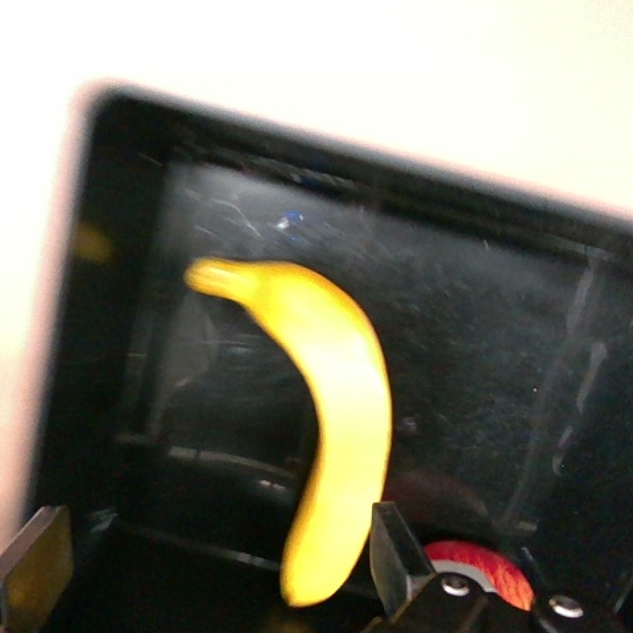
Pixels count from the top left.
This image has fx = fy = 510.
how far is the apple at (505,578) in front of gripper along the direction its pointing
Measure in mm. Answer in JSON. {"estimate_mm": 77}
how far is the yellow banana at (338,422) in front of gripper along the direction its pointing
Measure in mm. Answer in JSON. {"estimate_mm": 67}
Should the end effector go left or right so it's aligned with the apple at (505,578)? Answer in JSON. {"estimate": "right"}
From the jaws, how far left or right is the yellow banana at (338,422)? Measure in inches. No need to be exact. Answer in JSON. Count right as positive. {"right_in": 2}
